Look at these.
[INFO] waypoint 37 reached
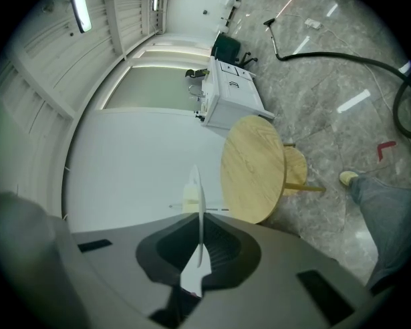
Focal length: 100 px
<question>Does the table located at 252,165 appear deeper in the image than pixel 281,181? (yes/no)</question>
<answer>Yes.</answer>
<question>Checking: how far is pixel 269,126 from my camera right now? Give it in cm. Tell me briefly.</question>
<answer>About 31.0 cm from the camera.</answer>
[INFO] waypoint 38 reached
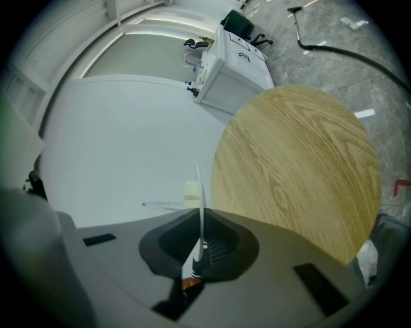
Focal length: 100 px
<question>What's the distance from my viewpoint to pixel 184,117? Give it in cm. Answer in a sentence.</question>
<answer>It's 78.4 cm away.</answer>
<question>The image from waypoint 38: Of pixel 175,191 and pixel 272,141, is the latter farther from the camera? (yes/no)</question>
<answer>No.</answer>
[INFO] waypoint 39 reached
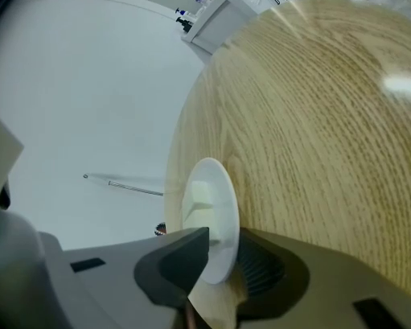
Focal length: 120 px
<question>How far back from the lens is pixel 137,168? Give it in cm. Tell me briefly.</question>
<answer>Roughly 70.6 cm from the viewpoint.</answer>
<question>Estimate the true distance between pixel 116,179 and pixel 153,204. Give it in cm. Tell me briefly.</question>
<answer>~28.6 cm</answer>
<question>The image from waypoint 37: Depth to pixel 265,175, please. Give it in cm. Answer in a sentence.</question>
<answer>Its depth is about 32.5 cm.</answer>
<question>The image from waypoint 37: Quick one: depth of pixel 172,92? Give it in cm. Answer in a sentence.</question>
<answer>Pixel 172,92 sits about 132.9 cm away.</answer>
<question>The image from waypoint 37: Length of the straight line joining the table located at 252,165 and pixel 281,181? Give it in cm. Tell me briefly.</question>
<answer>Approximately 15.3 cm.</answer>
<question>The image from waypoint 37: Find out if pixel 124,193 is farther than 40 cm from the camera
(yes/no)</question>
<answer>Yes.</answer>
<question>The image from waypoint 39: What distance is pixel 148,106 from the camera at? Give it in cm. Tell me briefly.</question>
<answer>About 64.7 cm from the camera.</answer>
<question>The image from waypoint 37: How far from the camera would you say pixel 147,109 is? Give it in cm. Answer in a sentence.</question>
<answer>The camera is 106.6 cm from pixel 147,109.</answer>
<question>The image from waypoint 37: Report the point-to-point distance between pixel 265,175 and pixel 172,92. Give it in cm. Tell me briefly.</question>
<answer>About 169.1 cm apart.</answer>
